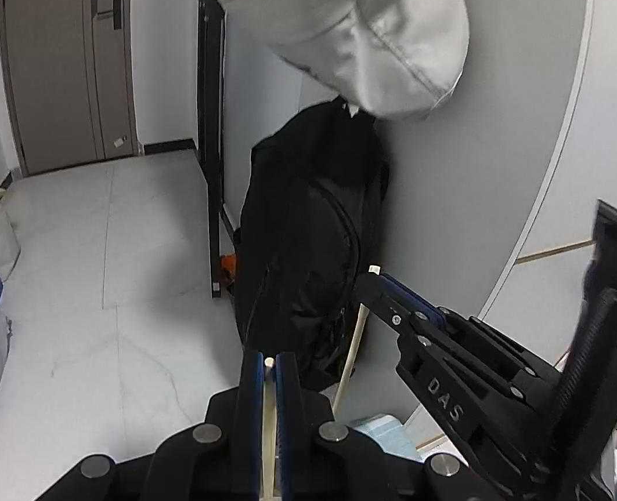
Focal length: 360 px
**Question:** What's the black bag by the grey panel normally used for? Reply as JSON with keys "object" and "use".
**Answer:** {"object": "backpack", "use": "carrying belongings on the back"}

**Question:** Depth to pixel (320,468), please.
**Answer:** 6.9 cm

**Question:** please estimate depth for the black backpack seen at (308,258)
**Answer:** 42.8 cm

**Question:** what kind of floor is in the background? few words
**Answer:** pale, glossy tile floor

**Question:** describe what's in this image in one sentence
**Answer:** Black gripper hardware holding thin pale sticks is in the foreground of an indoor space, with a black bag and a light grey cap against a grey panel and a door in the background.

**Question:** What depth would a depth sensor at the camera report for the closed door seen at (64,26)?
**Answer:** 143.3 cm

